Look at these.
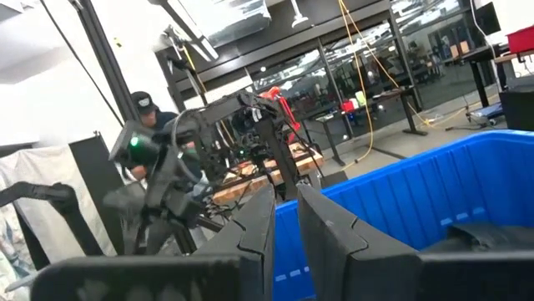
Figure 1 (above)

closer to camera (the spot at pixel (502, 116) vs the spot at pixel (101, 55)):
The spot at pixel (101, 55)
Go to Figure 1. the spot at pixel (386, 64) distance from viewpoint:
15.7 ft
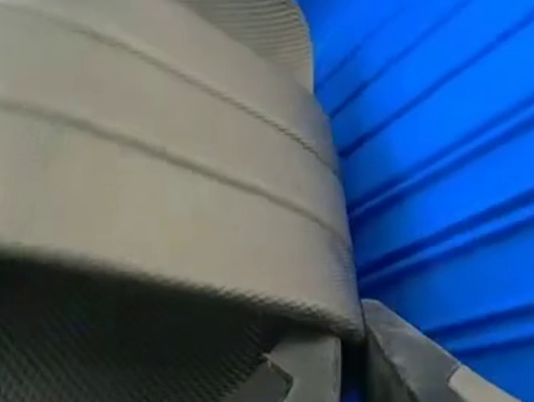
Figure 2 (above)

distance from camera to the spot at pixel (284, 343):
0.3 ft
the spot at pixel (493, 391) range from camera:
0.2 ft
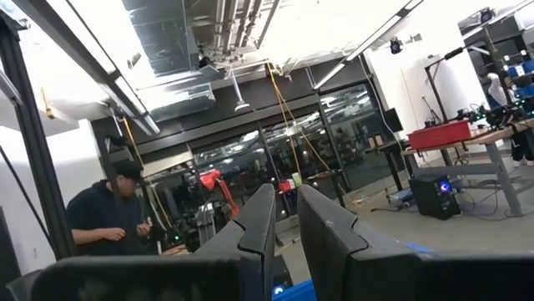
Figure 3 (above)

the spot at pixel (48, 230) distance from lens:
2.1 ft
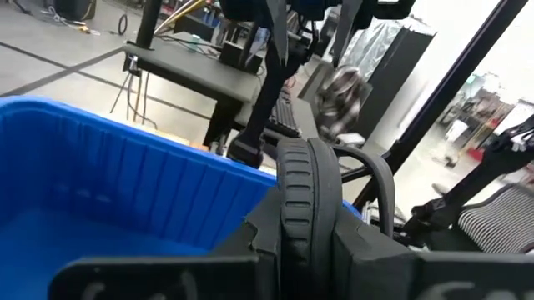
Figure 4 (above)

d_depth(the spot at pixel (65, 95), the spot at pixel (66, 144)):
5.5 ft
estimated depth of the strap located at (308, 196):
0.3 ft
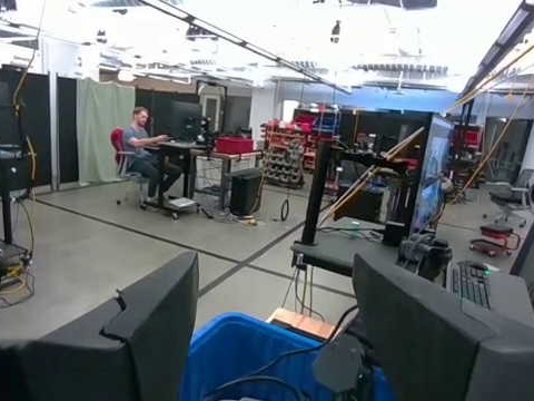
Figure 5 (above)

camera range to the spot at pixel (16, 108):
9.3 ft
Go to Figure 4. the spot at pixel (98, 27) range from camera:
11.3 ft
